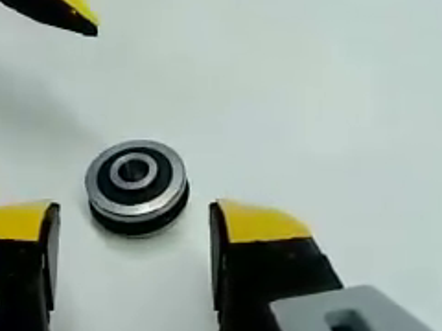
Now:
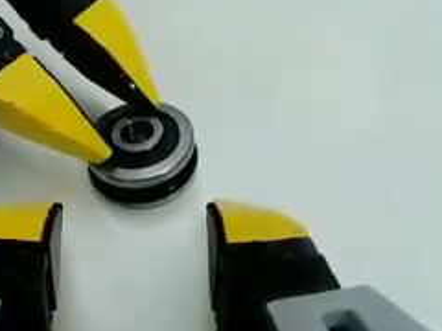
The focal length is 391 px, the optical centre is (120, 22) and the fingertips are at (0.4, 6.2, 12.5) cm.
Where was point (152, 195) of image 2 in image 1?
[147, 228]
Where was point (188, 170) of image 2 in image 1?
[181, 204]
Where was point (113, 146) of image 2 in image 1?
[111, 183]
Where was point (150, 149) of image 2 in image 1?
[145, 187]
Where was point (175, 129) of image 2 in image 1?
[169, 168]
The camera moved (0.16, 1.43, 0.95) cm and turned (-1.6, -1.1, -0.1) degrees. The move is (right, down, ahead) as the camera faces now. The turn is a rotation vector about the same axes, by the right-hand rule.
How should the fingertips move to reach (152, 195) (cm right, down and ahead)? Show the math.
Same point in image 1: (147, 228)
Lens distortion: too large to triangulate
Estimated depth: about 12.7 cm
Right of the camera: about 1.1 cm
Down from the camera: about 6.1 cm
Offset = (right, down, depth) - fingertips = (1.1, 6.1, 12.7) - (0.4, 6.2, 12.5) = (0.7, -0.1, 0.2) cm
Between the fingers? yes
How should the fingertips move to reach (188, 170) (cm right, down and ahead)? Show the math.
Same point in image 1: (181, 204)
Lens distortion: too large to triangulate
Estimated depth: about 13.1 cm
Right of the camera: about 2.4 cm
Down from the camera: about 5.3 cm
Offset = (right, down, depth) - fingertips = (2.4, 5.3, 13.1) - (0.4, 6.2, 12.5) = (2.0, -0.9, 0.6) cm
Between the fingers? maybe
